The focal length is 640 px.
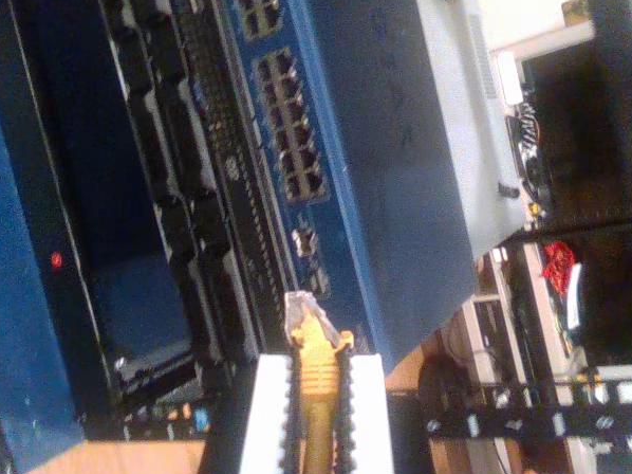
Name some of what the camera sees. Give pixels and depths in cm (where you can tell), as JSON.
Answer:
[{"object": "cable", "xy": [316, 404]}, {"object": "blue switch", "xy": [371, 139], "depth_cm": 42.0}]

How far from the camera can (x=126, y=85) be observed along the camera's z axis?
0.42 m

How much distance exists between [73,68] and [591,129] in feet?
8.17

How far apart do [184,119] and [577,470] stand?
218.8 cm

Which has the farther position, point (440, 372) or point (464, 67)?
point (440, 372)

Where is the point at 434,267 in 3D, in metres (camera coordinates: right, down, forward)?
(0.087, 0.022, 0.471)

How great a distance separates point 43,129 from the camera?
0.47 metres

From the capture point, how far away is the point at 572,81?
259.6 cm

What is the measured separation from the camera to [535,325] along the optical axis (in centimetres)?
241.6

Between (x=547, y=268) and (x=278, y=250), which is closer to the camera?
(x=278, y=250)

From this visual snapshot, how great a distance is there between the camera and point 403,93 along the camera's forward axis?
47.7cm

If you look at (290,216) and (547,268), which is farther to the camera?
(547,268)

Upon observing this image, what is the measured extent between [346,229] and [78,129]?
233 mm

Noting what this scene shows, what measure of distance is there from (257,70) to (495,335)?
2358mm

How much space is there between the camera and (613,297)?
2524 millimetres

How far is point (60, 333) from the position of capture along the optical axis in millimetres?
490

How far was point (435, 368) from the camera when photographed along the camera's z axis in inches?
109.07

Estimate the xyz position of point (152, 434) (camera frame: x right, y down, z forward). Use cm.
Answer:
(-11.7, 14.2, 46.9)
